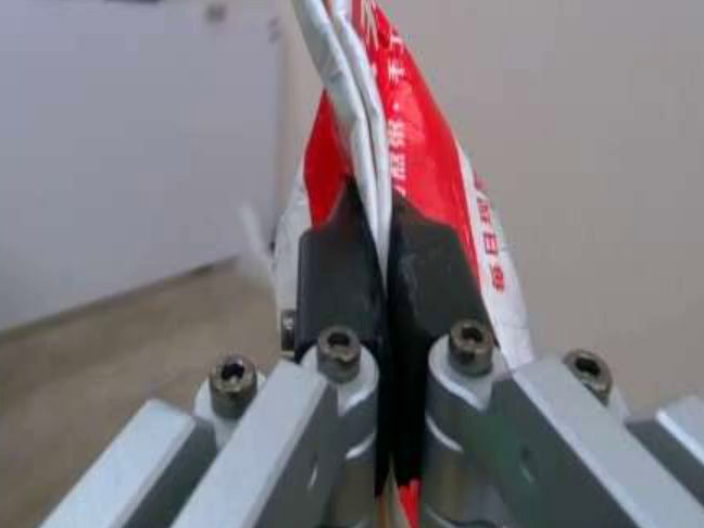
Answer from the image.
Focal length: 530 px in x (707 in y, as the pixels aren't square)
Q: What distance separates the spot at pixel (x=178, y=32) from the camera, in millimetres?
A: Roughly 952mm.
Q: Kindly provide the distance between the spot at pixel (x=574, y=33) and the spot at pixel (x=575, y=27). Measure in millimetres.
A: Roughly 6mm.
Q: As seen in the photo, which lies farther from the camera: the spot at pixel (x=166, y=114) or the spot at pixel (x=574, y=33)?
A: The spot at pixel (x=166, y=114).
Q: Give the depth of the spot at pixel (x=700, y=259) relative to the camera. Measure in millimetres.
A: Roughly 690mm.
